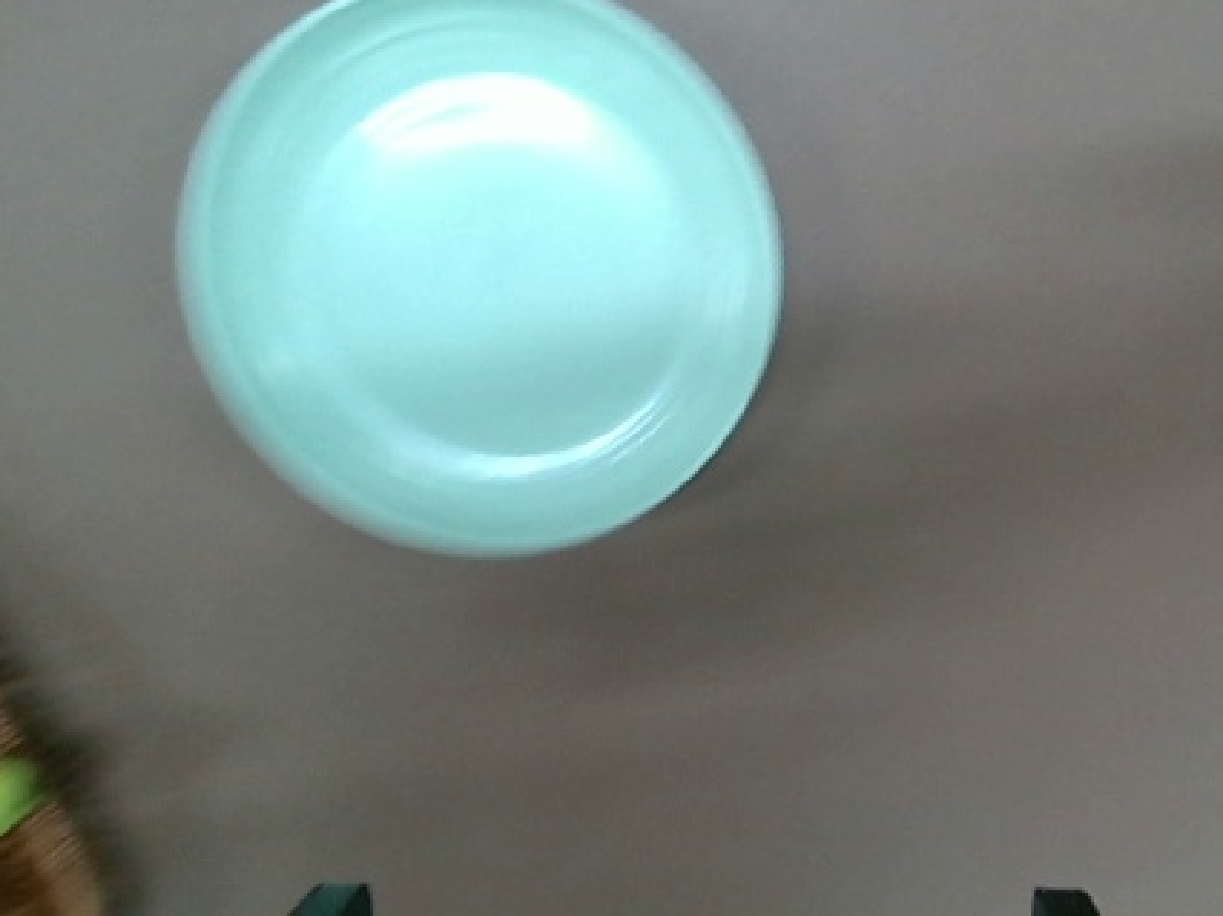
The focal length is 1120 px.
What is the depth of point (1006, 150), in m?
0.418
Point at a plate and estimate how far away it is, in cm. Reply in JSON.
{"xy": [483, 228], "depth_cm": 39.7}
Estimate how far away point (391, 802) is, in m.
0.456
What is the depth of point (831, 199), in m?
0.415
